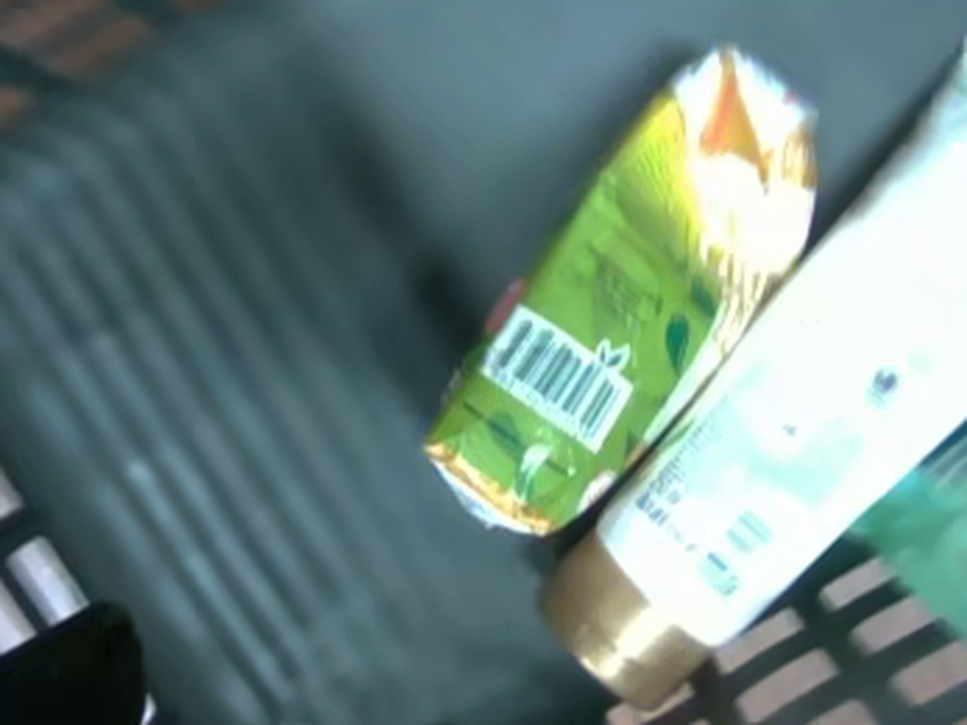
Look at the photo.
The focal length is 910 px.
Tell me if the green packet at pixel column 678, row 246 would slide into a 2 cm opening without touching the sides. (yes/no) No.
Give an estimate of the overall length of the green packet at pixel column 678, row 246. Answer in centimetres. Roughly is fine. 14 cm.
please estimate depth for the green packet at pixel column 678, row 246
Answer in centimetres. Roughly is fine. 24 cm.
